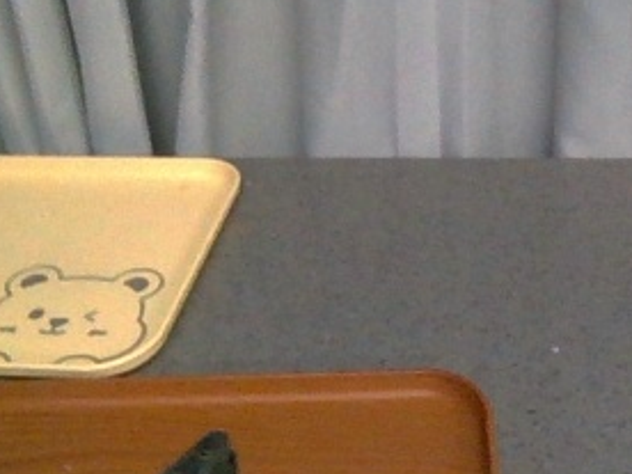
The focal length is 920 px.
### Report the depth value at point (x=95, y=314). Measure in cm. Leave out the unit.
54.4

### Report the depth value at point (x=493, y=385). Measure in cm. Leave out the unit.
45.8

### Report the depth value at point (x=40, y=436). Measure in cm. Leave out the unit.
46.2

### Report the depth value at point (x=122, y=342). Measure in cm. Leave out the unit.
51.9

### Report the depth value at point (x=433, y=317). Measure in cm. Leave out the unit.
51.2

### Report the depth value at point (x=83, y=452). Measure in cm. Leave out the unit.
44.9

